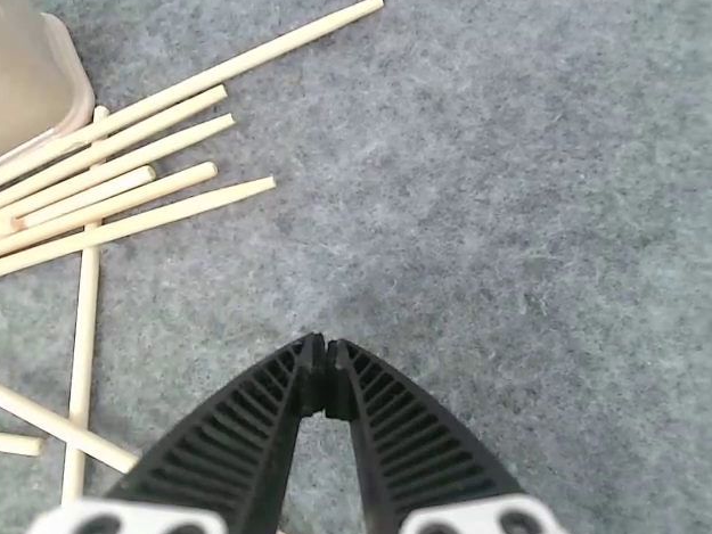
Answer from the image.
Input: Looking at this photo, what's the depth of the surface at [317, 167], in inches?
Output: Depth: 7.2 inches.
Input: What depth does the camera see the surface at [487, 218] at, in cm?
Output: Roughly 16.5 centimetres.
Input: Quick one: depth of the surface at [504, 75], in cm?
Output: I'd estimate 17.9 centimetres.
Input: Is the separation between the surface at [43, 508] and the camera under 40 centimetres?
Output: yes
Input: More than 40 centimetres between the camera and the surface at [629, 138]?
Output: no
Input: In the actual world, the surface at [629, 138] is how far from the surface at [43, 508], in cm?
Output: Around 22.0 centimetres, point to point.
